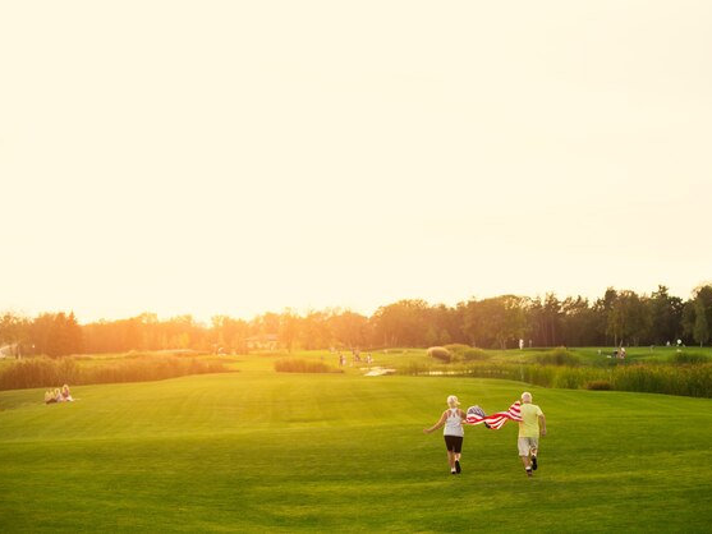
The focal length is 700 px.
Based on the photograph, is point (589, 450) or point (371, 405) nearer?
point (589, 450)

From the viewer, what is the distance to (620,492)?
19446 mm

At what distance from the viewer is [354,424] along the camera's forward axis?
36.9m

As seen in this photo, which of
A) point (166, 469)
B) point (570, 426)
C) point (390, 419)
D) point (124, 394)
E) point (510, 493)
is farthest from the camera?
point (124, 394)

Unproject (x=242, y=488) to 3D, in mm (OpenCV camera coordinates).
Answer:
(-3606, 7046, 22376)

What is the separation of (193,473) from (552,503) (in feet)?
39.8

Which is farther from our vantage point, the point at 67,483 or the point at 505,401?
the point at 505,401

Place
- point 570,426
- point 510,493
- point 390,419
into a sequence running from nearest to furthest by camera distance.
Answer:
1. point 510,493
2. point 570,426
3. point 390,419

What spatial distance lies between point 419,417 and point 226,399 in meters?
16.0

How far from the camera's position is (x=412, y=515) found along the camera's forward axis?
18.7 metres

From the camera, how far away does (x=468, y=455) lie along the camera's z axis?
25498 mm

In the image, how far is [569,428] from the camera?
2876 centimetres

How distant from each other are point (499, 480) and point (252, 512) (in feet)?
25.0

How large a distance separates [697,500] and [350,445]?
517 inches

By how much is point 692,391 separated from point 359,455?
97.8 ft

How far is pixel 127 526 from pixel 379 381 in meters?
37.8

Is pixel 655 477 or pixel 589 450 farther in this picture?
pixel 589 450

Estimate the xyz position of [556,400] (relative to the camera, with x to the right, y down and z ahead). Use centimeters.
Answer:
(1175, 783, 4081)

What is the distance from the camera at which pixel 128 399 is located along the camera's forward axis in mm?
50382

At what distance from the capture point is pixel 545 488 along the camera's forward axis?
20.4m

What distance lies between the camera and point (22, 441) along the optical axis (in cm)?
3257

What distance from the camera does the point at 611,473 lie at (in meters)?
21.6

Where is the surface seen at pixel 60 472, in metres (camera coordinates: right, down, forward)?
(-10.18, 7.09, 24.48)
